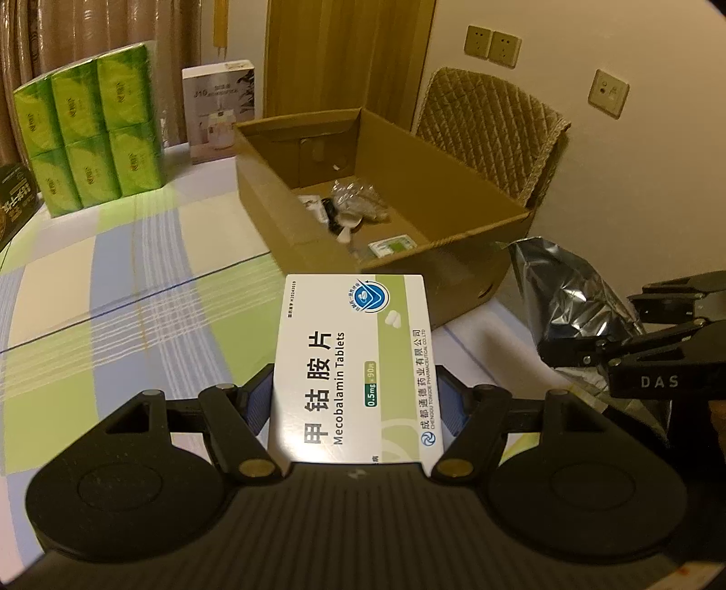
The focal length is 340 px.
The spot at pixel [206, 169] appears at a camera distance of 56.1 cm.
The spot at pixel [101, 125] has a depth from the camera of 37.4 cm.
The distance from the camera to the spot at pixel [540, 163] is 63.9 cm.
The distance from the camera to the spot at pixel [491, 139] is 73.2 cm.
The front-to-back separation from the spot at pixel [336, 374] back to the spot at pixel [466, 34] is 56.0 cm.
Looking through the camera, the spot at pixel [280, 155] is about 47.4 cm away.
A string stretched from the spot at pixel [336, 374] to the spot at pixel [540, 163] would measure 72.5 cm.
